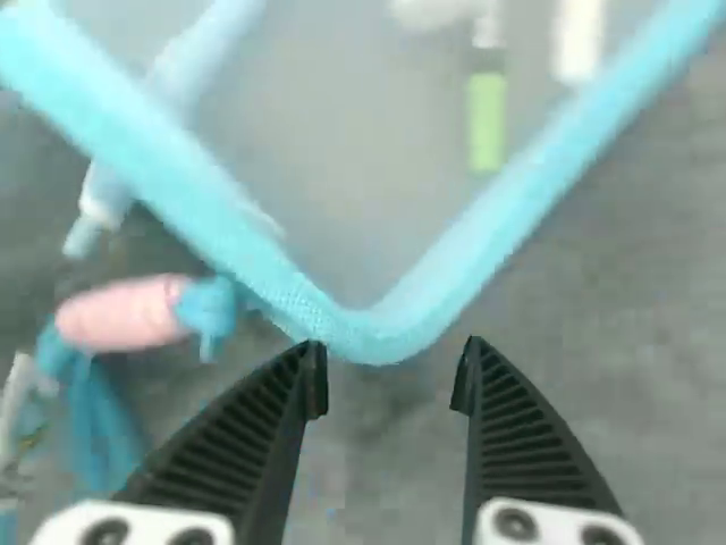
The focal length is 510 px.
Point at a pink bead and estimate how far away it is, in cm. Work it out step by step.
Pixel: (127, 315)
Opposite edges: (120, 282), (131, 350)
Size in pixels = √((131 - 120)² + (350 - 282)²) = 69 px
Actual size ≈ 1.8 cm
Depth = focal length · actual size / size in pixels = 510 · 1.8 / 69 = 13.3 cm
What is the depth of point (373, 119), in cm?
14.4
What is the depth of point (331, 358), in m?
0.147
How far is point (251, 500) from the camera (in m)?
0.080
